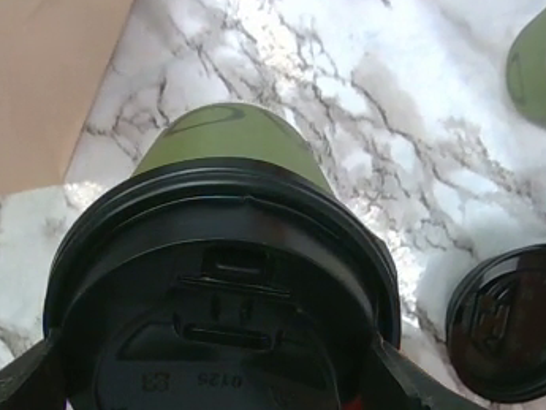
Prompt: Is the spot at pixel (x=252, y=119) more than 0.096 m from where the picture was taken?
Response: yes

Prompt: Would you say the spot at pixel (x=380, y=307) sits under 0.08 m away from the camera?
Response: no

Prompt: How far away from the viewer does the spot at pixel (x=105, y=337) sit?
Response: about 0.133 m

